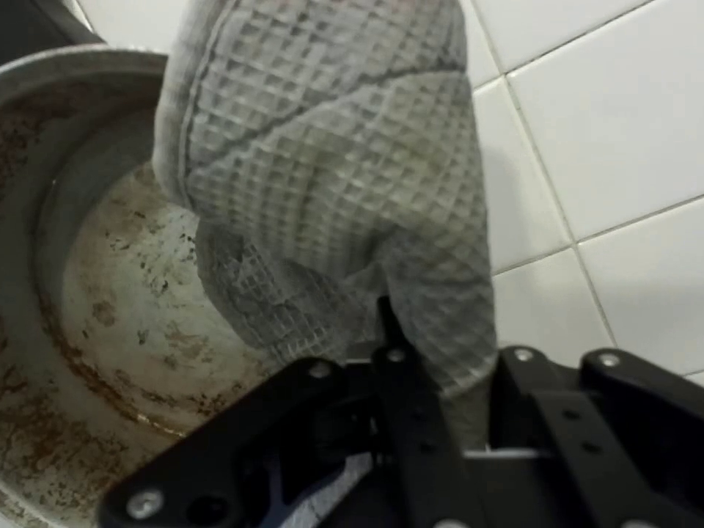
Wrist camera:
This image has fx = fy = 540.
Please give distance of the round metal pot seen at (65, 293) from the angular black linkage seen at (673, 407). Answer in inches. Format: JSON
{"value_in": 8}
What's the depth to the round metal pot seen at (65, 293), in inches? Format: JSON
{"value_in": 8}
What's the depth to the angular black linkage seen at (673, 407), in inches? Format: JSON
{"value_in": 4}
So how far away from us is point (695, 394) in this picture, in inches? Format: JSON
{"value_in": 5}
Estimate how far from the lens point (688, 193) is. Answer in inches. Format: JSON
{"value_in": 13}
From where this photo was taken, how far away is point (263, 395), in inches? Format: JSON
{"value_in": 4}
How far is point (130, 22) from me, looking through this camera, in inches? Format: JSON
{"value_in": 14}
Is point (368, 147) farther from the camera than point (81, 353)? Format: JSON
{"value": false}
